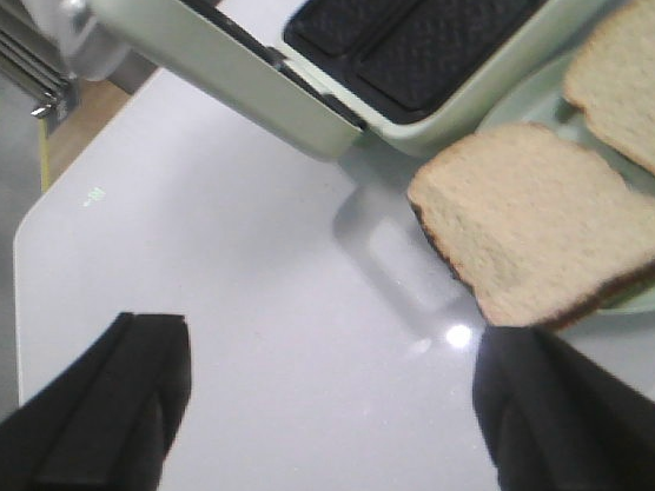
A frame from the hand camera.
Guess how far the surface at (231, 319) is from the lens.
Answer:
18.6 inches
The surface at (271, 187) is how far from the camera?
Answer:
20.6 inches
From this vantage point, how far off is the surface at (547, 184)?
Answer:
12.6 inches
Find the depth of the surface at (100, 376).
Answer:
3.5 inches
